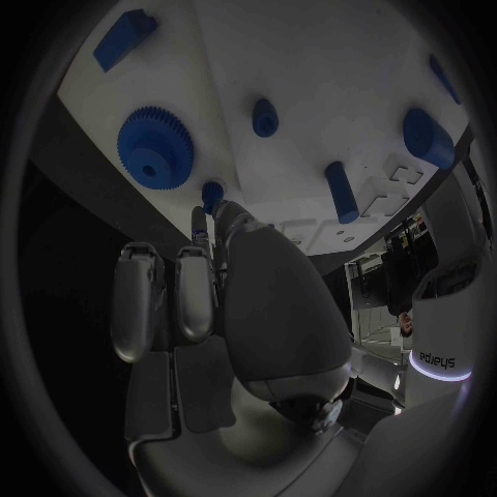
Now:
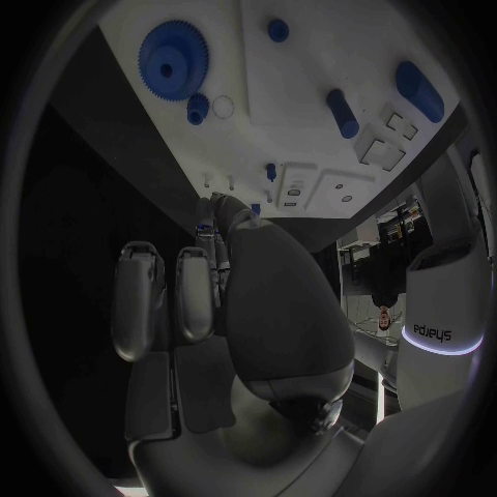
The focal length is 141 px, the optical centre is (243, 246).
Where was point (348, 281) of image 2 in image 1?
[358, 294]
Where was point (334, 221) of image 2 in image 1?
[338, 253]
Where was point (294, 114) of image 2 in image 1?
[289, 189]
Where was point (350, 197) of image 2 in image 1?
[352, 237]
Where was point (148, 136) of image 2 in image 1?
[145, 209]
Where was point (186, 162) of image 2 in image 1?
[185, 228]
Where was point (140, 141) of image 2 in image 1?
[138, 212]
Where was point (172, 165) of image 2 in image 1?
[172, 229]
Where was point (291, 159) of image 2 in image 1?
[289, 219]
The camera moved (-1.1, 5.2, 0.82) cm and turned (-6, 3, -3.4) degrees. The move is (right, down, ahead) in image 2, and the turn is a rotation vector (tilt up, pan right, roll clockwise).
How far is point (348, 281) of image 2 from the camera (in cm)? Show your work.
Same point in image 1: (358, 294)
Lens distortion: too large to triangulate
Depth ≈ 135.2 cm
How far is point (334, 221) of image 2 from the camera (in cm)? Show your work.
Same point in image 1: (338, 253)
Lens distortion: too large to triangulate
Depth ≈ 34.5 cm
